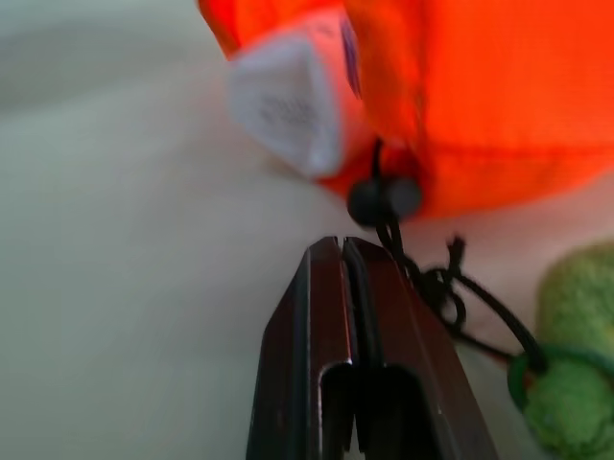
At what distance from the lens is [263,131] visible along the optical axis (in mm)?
119

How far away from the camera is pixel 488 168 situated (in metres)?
0.08

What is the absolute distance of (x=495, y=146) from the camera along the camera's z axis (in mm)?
78

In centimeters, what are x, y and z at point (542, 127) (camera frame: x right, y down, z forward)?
(5.1, -2.2, 7.9)

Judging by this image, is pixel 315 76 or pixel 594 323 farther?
pixel 315 76

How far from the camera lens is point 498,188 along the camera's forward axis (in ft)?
0.28

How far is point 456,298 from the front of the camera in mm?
87

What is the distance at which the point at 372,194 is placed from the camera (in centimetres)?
8.9

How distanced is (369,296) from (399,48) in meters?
0.05

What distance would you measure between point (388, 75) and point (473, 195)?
3.3cm

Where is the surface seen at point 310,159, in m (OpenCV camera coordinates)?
(0.003, -0.021, 0.114)

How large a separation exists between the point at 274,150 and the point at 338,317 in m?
0.07

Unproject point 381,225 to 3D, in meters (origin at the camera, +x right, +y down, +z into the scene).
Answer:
(0.019, -0.001, 0.091)

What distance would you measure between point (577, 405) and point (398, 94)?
2.63 inches

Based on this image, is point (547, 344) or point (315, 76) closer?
point (547, 344)

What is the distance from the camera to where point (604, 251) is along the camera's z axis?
7.8 centimetres

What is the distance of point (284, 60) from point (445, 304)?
0.08 metres

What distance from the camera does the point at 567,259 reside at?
80mm

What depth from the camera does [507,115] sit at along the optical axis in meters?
0.08
